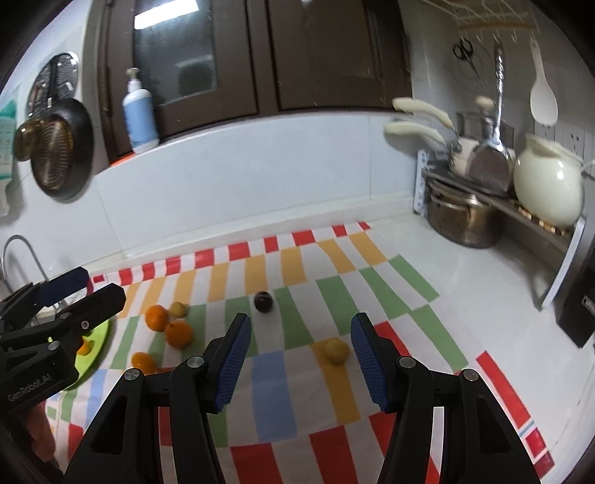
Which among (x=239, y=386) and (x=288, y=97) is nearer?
(x=239, y=386)

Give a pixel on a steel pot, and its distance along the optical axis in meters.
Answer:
(463,222), 0.371 meters

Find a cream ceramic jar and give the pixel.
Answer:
(547, 190)

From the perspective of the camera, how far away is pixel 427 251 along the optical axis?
0.397 m

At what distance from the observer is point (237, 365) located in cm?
9.0

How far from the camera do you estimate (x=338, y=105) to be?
17.04 inches

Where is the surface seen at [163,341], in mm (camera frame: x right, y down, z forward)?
(-202, 125, 275)

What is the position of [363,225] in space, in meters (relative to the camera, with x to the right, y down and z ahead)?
(0.137, -0.068, 0.488)

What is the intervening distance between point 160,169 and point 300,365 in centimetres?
40.8

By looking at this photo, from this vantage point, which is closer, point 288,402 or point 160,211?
point 288,402

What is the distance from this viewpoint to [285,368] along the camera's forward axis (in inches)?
9.40

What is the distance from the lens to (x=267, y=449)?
15.9 cm

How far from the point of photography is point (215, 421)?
0.600 ft

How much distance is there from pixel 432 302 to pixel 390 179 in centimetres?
32.1

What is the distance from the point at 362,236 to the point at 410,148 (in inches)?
9.98

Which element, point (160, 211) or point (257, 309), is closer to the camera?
point (257, 309)

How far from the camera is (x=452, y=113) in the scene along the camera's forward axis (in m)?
0.394

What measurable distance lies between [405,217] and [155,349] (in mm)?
582

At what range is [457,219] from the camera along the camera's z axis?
1.248 ft
